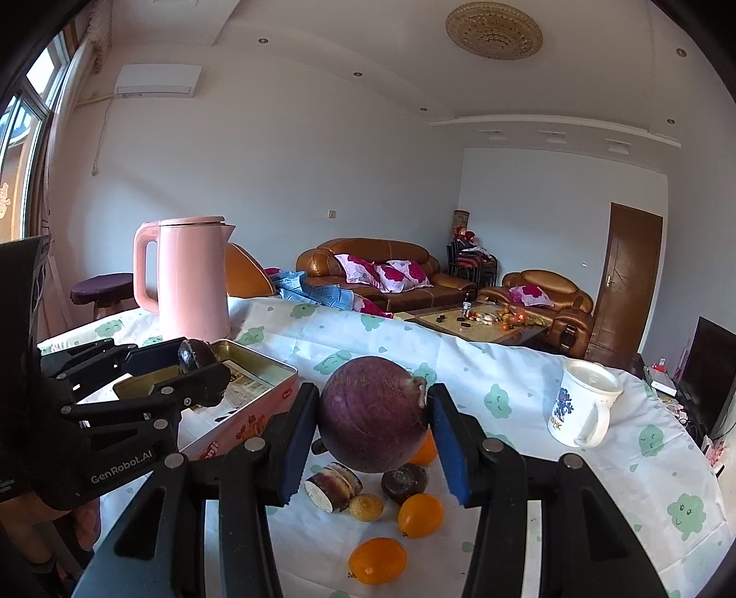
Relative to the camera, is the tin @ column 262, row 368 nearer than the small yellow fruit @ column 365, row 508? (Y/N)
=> N
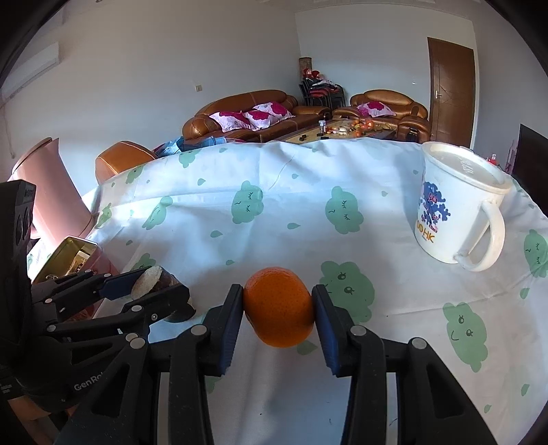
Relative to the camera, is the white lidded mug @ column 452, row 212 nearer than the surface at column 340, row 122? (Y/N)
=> Y
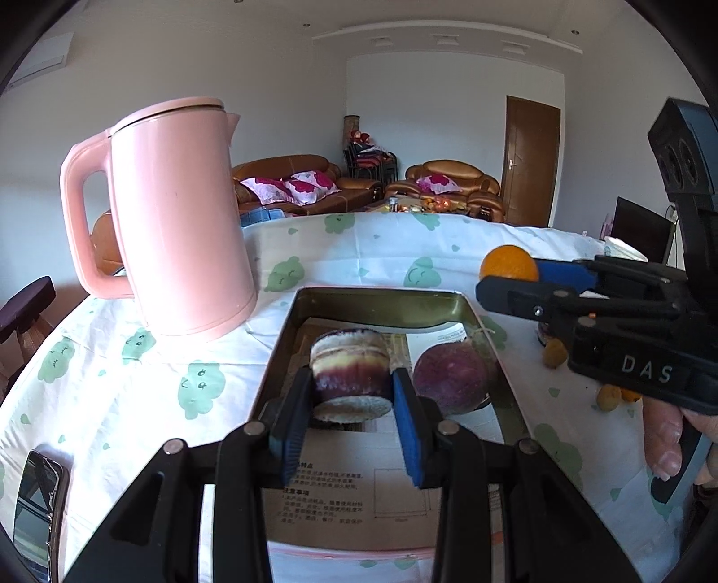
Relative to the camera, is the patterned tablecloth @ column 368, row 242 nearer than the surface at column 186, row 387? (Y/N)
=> N
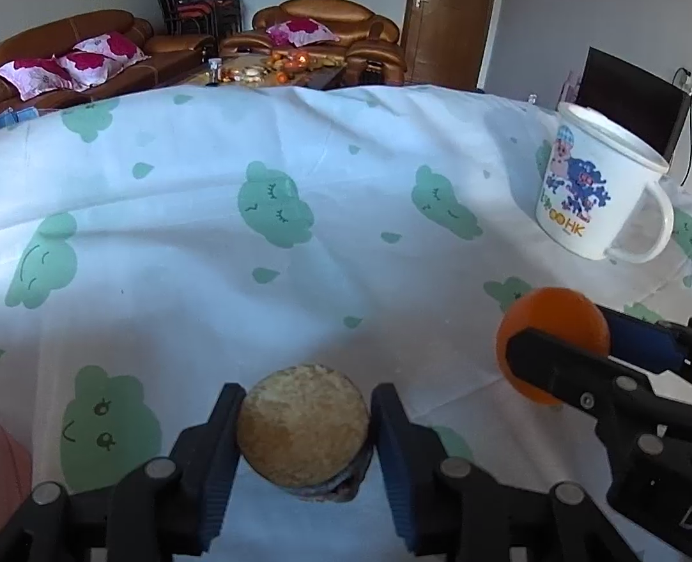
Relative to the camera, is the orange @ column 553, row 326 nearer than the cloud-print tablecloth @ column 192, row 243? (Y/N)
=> Y
